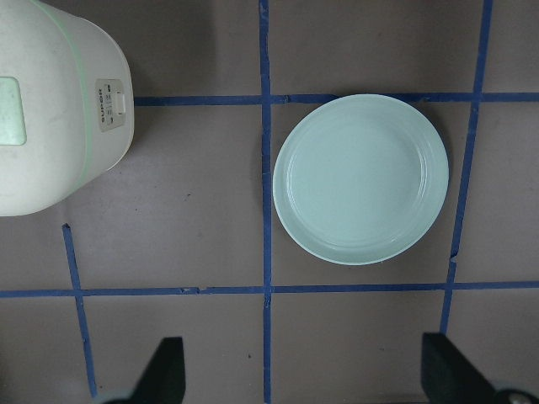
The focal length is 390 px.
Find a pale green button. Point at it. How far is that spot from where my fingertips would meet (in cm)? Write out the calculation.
Where the fingertips would meet: at (300, 345), depth ≈ 16.0 cm
Pale green button: at (12, 118), depth ≈ 26.0 cm
Ahead = object depth - fingertip depth = 26.0 - 16.0 = 10.0 cm
Right of the fingertips ≈ -18.7 cm
Down from the fingertips ≈ -11.5 cm
Straight-line distance = √(ahead² + right² + down²) = √(10.0² + (-18.7)² + (-11.5)²) = 24.1 cm
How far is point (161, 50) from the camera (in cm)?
42.1
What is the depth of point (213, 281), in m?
0.50
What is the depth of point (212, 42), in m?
0.42
